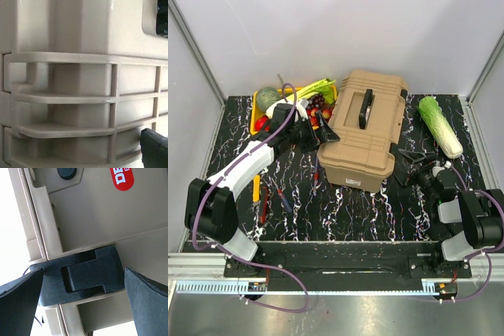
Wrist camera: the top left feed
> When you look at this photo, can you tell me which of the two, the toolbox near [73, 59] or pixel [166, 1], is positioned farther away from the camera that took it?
The more distant is pixel [166, 1].
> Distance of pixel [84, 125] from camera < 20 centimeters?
Yes.
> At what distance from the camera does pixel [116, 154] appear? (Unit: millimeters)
I'd say 142 millimeters.
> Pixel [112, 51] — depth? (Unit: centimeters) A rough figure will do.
Its depth is about 13 centimeters.
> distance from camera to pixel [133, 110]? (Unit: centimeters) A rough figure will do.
Estimated at 15 centimeters.
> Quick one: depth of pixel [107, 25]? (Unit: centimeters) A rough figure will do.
13 centimeters or so.
